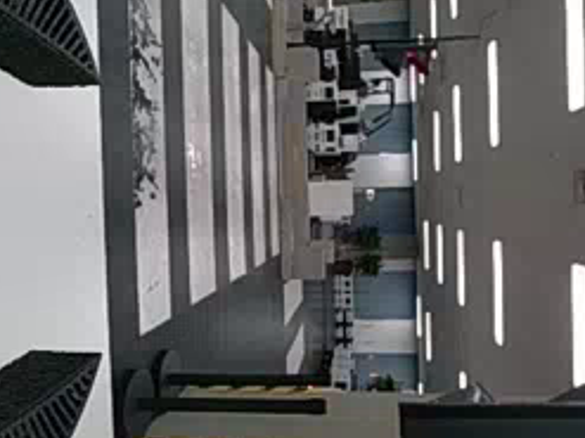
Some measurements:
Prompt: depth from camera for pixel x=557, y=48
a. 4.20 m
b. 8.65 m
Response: a

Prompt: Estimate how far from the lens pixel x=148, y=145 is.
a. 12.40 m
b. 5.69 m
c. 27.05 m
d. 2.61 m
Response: d

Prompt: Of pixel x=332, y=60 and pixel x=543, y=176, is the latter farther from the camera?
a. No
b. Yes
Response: a

